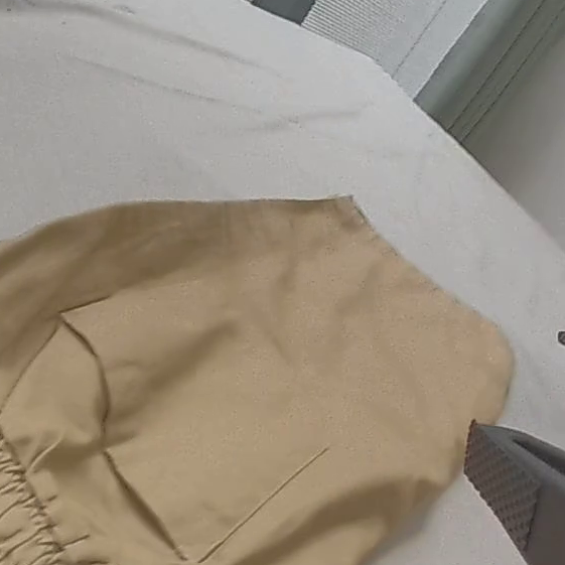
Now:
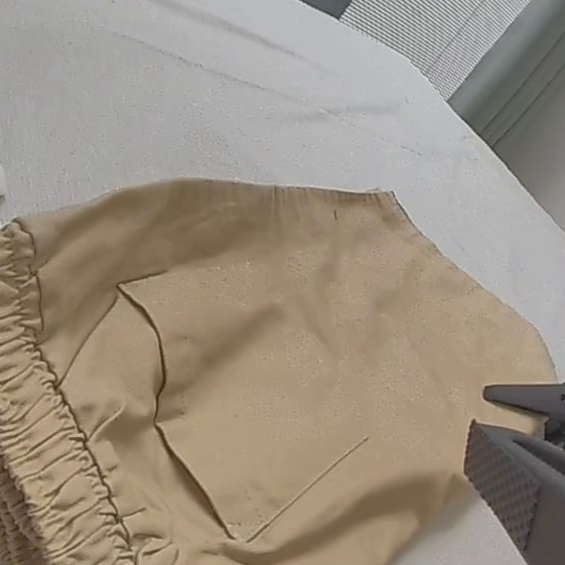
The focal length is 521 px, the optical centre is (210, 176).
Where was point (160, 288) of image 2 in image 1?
[102, 314]
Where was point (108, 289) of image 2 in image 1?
[47, 319]
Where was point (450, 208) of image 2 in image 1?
[415, 209]
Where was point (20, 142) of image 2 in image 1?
out of view
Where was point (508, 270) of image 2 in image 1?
[476, 266]
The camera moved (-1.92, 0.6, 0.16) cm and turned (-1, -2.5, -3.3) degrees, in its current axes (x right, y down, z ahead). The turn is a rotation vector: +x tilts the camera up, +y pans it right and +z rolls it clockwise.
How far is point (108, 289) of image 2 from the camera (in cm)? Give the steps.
In image 1: (47, 319)
Lens distortion: too large to triangulate
Depth ≈ 19.9 cm
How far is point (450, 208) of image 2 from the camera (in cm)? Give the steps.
In image 1: (415, 209)
Lens distortion: too large to triangulate
Depth ≈ 67.5 cm
